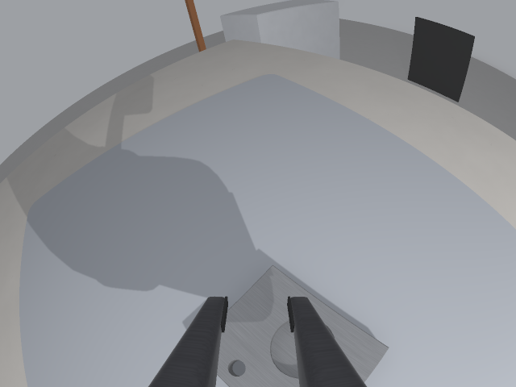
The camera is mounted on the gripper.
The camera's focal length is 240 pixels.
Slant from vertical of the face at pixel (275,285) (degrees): 90
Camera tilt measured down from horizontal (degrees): 49
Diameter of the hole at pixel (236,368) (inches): 0.3
